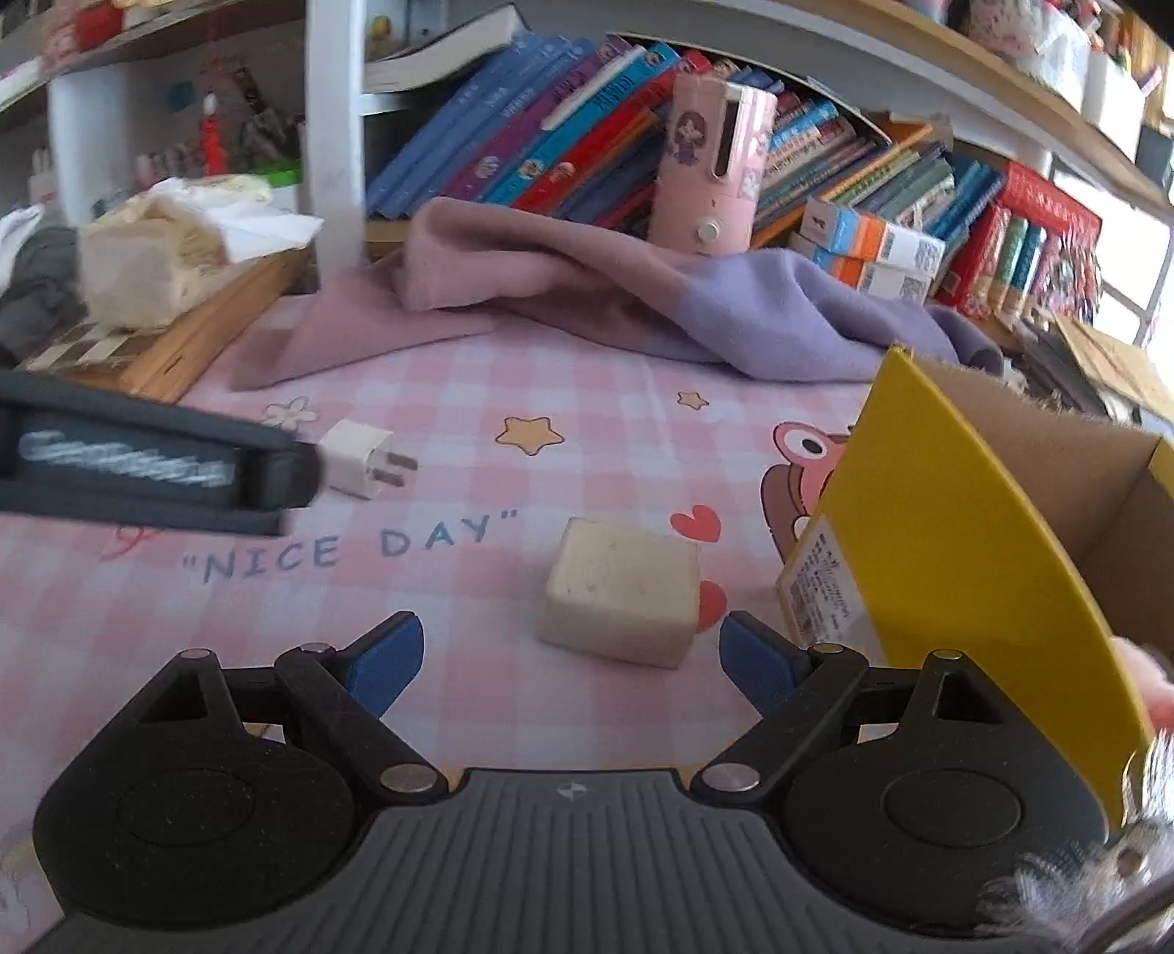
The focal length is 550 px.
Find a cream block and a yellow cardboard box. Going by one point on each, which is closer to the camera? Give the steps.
Cream block: pixel (616, 595), depth ~ 18.4 cm
Yellow cardboard box: pixel (954, 529), depth ~ 11.9 cm
Compare the depths: 11.9 < 18.4
Answer: yellow cardboard box
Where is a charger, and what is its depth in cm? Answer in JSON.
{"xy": [356, 458], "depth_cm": 23.1}
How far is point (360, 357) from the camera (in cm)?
33.0
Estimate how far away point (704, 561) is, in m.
0.236
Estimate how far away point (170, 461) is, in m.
0.067
